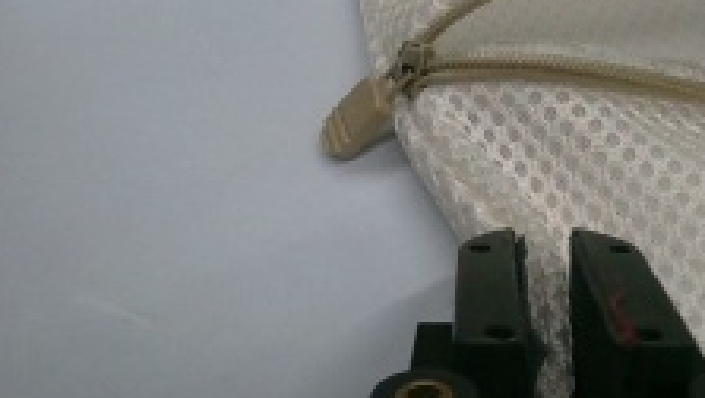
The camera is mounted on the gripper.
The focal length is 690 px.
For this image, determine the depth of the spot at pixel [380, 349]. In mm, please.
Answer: Roughly 116 mm from the viewpoint.
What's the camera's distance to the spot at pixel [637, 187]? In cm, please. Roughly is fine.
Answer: 11 cm or so.
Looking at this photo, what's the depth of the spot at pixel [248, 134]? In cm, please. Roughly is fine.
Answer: Roughly 15 cm from the viewpoint.
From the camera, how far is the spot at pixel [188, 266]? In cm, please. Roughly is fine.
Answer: It's roughly 13 cm from the lens.
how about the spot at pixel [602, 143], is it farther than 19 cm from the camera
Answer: no
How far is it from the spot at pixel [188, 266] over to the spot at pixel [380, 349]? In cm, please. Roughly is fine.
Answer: 4 cm
